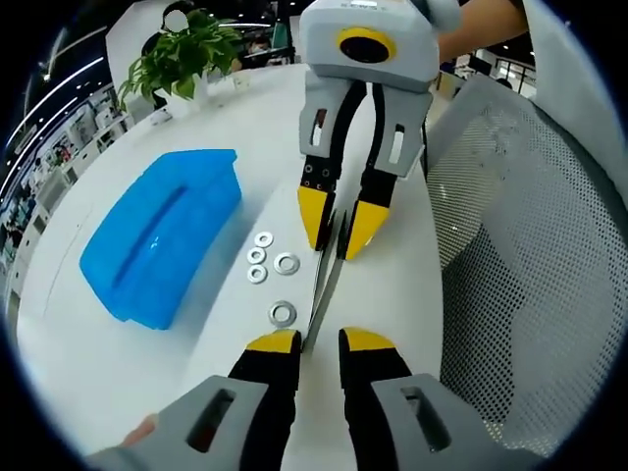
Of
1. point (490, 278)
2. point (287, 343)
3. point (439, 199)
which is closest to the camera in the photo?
point (287, 343)

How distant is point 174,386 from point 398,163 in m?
0.22

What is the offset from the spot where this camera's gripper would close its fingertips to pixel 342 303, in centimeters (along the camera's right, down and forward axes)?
(1.4, -1.3, 1.9)

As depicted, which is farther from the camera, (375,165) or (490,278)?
(490,278)

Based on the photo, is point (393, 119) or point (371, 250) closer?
point (393, 119)

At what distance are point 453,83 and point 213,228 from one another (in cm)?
547.0

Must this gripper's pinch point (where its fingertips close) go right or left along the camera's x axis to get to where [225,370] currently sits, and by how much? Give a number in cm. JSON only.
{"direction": "left", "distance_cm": 6.4}

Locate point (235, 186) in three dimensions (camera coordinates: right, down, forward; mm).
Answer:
(-78, -48, 185)

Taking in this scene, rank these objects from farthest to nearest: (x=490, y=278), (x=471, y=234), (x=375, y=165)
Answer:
(x=471, y=234) → (x=490, y=278) → (x=375, y=165)

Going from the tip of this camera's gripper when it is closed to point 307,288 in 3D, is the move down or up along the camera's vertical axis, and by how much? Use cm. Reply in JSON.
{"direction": "up", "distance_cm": 2.2}

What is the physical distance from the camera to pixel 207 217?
155 mm

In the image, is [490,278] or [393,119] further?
[490,278]

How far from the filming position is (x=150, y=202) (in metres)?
0.18

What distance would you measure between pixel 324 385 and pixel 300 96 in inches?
22.40

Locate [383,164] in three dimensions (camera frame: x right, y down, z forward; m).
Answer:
(0.041, -0.045, 0.118)

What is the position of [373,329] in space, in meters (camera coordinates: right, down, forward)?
(0.037, 0.060, 0.123)

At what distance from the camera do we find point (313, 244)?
0.15 meters

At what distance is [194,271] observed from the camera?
0.489ft

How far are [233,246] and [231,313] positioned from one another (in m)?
0.06

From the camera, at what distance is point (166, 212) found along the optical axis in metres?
0.19

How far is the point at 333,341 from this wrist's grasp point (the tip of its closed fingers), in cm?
1.1

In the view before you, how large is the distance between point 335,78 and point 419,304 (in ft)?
0.54

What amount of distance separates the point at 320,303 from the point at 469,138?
0.26 meters

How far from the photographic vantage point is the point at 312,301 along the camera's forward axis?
136 millimetres

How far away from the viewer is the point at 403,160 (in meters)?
0.12

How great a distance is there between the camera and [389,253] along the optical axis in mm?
158

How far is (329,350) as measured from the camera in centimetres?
11.6
